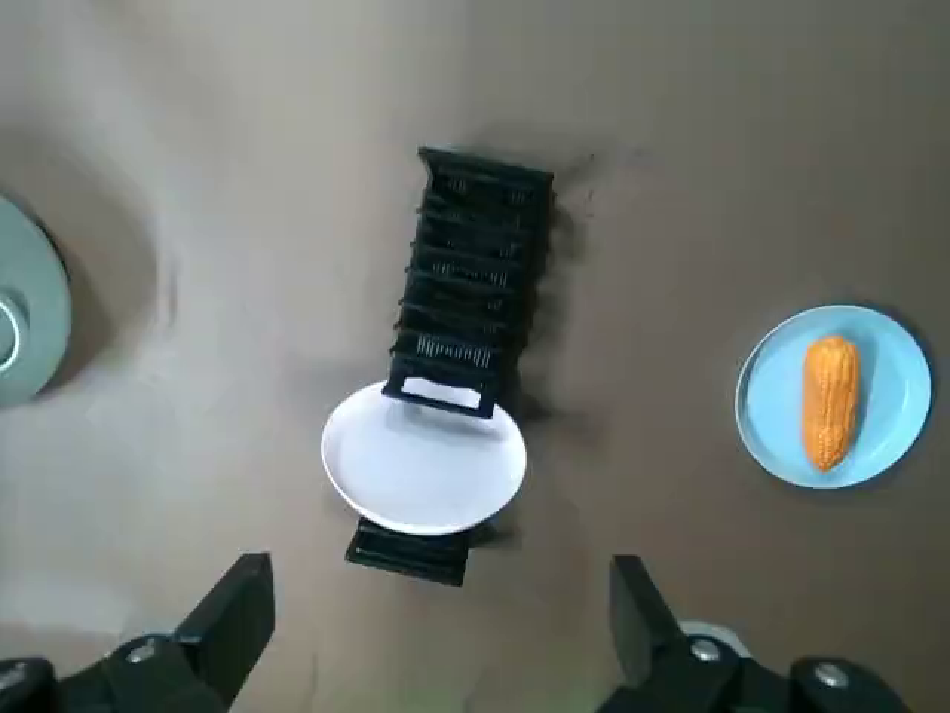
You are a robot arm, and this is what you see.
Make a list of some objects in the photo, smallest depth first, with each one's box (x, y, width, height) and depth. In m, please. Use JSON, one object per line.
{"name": "white plate", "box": [321, 379, 206, 157], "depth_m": 0.517}
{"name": "yellow corn cob", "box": [802, 336, 57, 135], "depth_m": 0.529}
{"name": "black dish rack", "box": [346, 147, 209, 438], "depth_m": 0.549}
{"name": "green pot lid", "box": [0, 196, 71, 211], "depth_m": 0.562}
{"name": "light blue plate", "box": [735, 305, 196, 184], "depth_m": 0.573}

